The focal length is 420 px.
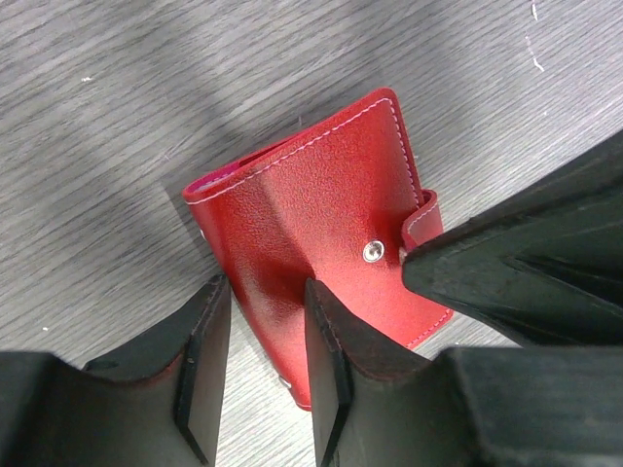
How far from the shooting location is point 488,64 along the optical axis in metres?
0.171

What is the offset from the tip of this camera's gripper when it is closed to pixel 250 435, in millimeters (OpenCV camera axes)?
(-10, 70, 34)

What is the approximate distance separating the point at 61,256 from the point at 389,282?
0.114 metres

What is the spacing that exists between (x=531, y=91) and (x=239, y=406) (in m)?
0.182

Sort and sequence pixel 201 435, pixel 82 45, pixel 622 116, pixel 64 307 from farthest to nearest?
pixel 622 116, pixel 64 307, pixel 82 45, pixel 201 435

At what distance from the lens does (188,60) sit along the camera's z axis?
12.0 cm

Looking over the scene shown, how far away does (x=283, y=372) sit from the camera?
16.1 centimetres

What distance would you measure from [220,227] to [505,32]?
134 mm

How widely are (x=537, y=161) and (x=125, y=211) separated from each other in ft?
0.596

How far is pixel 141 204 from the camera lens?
0.418 feet

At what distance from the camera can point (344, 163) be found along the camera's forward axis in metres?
0.136

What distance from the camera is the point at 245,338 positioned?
16.3cm

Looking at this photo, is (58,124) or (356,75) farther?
(356,75)

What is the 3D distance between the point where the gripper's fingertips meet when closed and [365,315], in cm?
4.3

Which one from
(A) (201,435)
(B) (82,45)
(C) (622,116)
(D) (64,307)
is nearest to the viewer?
(A) (201,435)

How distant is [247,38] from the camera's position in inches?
4.93

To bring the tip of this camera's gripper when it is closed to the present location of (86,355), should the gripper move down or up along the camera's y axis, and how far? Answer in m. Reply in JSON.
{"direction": "down", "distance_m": 0.023}

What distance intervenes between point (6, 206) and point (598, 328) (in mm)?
158

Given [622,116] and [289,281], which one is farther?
[622,116]

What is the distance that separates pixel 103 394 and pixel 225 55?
10.9 cm

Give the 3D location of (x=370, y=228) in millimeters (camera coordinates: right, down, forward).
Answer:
(20, -2, 150)

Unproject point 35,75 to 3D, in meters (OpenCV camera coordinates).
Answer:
(-0.072, -0.042, 0.103)

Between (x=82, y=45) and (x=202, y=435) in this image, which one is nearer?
(x=202, y=435)

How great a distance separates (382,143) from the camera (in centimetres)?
14.0

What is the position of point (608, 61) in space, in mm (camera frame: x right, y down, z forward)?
(134, -78, 202)

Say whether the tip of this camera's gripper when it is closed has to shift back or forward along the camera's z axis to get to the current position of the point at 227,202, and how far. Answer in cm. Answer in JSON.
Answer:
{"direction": "back", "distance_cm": 2.4}

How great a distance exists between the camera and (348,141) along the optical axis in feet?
0.440
